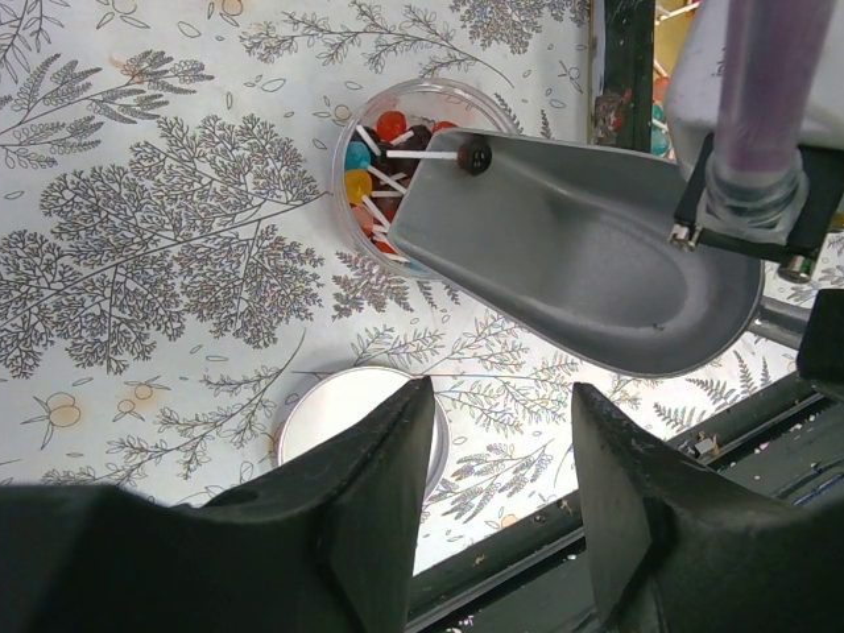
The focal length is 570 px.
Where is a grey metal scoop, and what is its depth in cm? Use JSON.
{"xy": [541, 231], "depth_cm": 23.7}
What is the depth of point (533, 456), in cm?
33.4
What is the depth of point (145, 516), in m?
0.036
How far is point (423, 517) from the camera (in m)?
0.311
